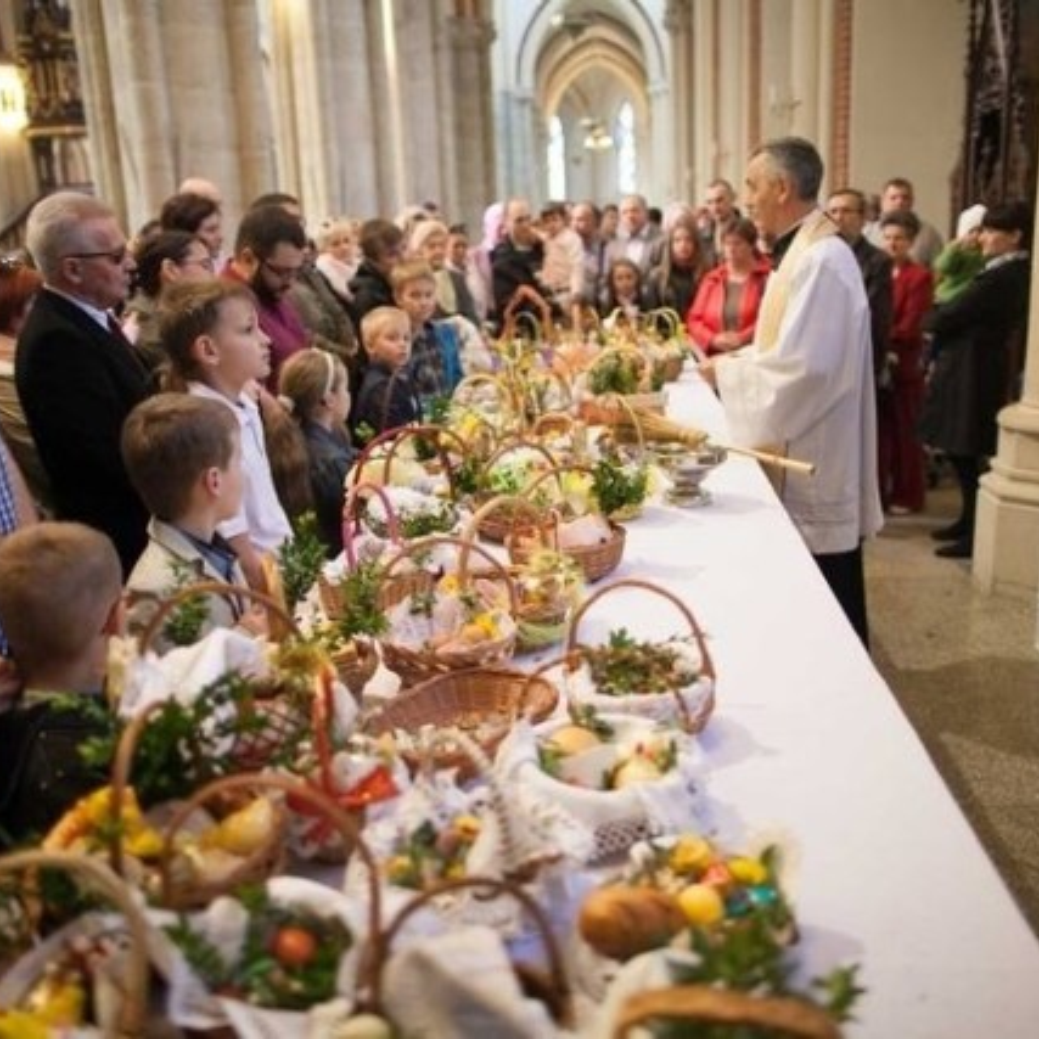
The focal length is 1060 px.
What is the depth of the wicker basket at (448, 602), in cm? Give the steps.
Edges: (448, 533), (448, 672)
Actual size ≈ 28.2 cm
Apparent size = 672 - 533 = 139 px
Depth = focal length × actual size / apparent size = 1060 × 28.2 / 139 = 215.1 cm
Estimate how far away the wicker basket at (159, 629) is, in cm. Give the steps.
Edges: (120, 700), (316, 700)
Actual size ≈ 29.3 cm
Apparent size = 316 - 120 = 196 px
Depth = focal length × actual size / apparent size = 1060 × 29.3 / 196 = 158.5 cm
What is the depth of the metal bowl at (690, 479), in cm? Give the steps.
Edges: (654, 457), (726, 457)
Actual size ≈ 24.3 cm
Apparent size = 726 - 654 = 72 px
Depth = focal length × actual size / apparent size = 1060 × 24.3 / 72 = 357.8 cm
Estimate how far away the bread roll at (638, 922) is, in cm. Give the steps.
Edges: (577, 921), (685, 921)
Actual size ≈ 13.1 cm
Apparent size = 685 - 577 = 108 px
Depth = focal length × actual size / apparent size = 1060 × 13.1 / 108 = 128.6 cm
